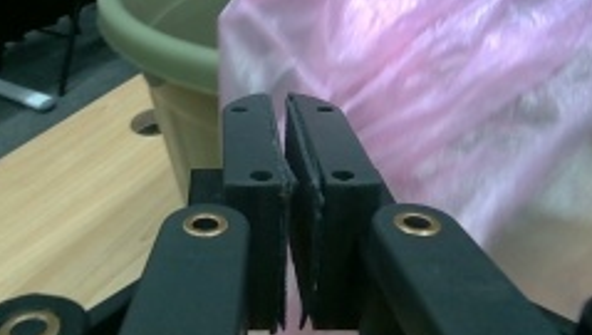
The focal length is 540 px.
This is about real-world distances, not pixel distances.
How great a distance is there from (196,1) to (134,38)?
141mm

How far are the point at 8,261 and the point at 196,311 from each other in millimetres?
350

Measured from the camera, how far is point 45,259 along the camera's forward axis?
1.158ft

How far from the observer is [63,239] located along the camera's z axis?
369mm

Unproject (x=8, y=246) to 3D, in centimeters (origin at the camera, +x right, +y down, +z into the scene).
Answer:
(-20.4, 5.7, 36.3)

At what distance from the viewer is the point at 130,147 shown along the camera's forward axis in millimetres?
461

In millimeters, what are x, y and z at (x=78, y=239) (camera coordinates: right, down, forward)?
(-155, 51, 369)

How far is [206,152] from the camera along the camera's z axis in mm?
212

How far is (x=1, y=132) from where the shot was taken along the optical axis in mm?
1664

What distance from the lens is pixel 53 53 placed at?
83.72 inches

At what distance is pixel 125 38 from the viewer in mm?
185

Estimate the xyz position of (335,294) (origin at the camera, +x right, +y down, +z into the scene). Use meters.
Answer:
(0.006, 0.020, 0.088)

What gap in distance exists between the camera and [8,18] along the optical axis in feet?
6.74

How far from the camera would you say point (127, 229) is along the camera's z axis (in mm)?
376

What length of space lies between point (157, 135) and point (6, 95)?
1.64 meters

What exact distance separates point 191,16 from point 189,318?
280mm
